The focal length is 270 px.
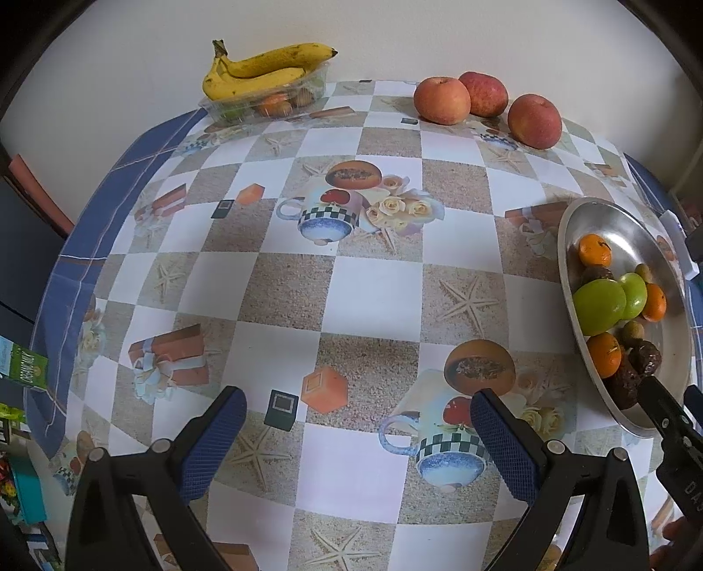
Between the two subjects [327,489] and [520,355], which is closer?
[327,489]

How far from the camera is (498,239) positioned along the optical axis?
0.196 metres

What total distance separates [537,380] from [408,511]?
4.79 inches

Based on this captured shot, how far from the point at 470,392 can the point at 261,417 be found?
0.135 m

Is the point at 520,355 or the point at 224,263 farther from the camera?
the point at 224,263

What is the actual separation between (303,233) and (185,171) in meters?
0.223

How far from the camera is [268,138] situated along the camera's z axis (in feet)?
0.883

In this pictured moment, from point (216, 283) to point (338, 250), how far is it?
0.340 ft

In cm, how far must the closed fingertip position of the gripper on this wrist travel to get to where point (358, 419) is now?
3.9

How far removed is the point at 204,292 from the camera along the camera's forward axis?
196 millimetres

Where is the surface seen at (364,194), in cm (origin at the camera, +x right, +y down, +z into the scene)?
(0.7, -9.9, 22.1)

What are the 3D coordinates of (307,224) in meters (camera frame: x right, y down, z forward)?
(-0.040, -0.070, 0.214)

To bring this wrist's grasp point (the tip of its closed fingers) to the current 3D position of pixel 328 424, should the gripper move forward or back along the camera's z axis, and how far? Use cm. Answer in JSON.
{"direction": "forward", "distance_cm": 2.3}

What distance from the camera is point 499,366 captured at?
159 mm

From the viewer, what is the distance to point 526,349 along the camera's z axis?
0.528 ft

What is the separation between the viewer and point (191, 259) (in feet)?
0.693

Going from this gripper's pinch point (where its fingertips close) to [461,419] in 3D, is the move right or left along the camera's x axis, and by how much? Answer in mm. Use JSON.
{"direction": "right", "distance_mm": 65}

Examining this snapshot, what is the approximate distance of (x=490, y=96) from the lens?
23.8cm

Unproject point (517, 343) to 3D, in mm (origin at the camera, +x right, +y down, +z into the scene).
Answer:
(113, 24, 163)

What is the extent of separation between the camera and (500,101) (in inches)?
9.46

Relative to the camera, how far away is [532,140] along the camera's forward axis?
0.230 m

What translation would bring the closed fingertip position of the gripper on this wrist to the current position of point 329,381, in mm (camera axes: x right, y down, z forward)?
(-16, 10, 33)

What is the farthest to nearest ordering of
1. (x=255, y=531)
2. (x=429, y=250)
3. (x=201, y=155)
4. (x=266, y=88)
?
(x=201, y=155), (x=266, y=88), (x=429, y=250), (x=255, y=531)

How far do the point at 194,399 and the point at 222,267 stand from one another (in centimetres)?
10.9

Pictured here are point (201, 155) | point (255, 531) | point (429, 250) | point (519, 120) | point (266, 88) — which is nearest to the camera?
point (255, 531)

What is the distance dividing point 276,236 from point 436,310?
0.140 meters

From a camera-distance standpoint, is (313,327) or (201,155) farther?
(201,155)
